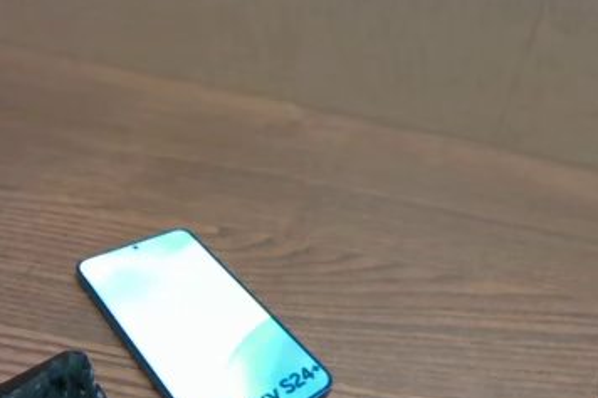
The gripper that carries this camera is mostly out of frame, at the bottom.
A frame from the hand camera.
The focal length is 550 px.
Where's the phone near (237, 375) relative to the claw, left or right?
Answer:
left
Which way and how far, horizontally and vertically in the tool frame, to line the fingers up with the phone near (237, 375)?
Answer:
left: 6.5 cm, then down: 13.8 cm
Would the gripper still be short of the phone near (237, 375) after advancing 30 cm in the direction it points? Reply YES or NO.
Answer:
NO
